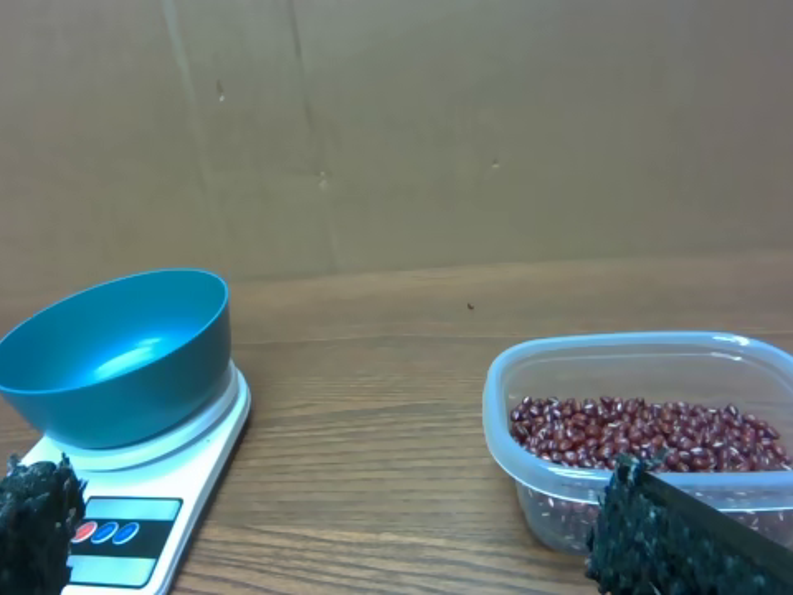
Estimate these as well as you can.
I need to line up with the white scale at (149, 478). How far sideways in centimeters? A rough figure will do. Spell it out.

thirteen centimetres to the left

how far from the blue bowl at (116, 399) are the gripper tips right now
Measure in centimeters. A rough figure will do. Spell it out.

twenty-six centimetres

Advance the TCP 9 centimetres along its approach direction: would it remain short of the white scale? Write 1 for yes and 0 for no.

1

